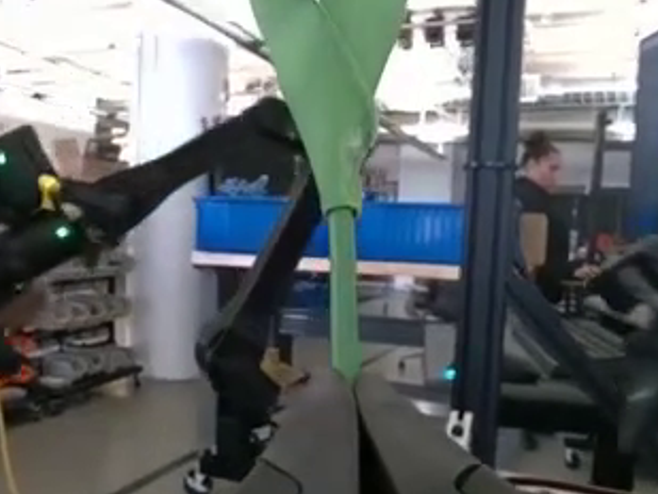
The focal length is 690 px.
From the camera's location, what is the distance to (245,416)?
697 mm

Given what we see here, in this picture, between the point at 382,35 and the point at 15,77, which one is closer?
the point at 382,35

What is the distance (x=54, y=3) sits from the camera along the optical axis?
454.7 cm

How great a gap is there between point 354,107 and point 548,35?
417.1 cm

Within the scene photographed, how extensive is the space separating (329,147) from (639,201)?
1.40 m

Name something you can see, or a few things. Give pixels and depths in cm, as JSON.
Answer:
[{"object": "long leaves", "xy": [331, 30], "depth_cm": 13.3}]

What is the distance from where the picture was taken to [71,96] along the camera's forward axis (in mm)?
4684

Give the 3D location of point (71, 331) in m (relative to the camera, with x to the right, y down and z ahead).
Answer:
(-1.504, 0.489, 3.884)

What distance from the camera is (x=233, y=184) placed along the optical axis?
251.5 cm

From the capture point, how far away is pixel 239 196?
240.0cm

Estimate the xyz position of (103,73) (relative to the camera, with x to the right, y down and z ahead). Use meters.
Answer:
(-1.545, -1.179, 4.660)

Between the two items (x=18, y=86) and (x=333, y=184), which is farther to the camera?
(x=18, y=86)

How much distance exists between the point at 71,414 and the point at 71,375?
0.773ft

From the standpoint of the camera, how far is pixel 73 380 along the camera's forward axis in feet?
11.99

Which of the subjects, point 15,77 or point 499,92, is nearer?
point 499,92

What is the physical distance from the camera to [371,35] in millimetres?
136

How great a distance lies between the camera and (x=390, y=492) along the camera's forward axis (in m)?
0.07

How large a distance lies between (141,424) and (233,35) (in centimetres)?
228.7
